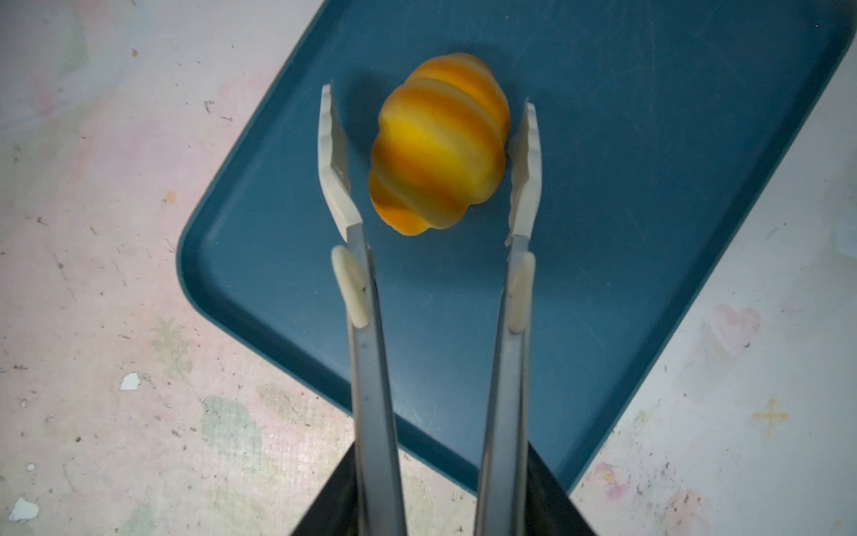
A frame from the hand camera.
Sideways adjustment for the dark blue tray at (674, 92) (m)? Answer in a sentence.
In the left-right direction, the dark blue tray is displaced from the claw by 0.151 m to the right.

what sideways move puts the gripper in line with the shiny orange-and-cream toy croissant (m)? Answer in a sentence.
Relative to the jaws, the side-to-side position of the shiny orange-and-cream toy croissant is 0.003 m to the right.

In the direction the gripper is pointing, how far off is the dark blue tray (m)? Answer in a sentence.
The gripper's remaining advance to be level with the dark blue tray is 0.155 m.

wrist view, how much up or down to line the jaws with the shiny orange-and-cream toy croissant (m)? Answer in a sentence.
In the wrist view, the vertical jog that puts the tool tip in line with the shiny orange-and-cream toy croissant is 0.073 m up.

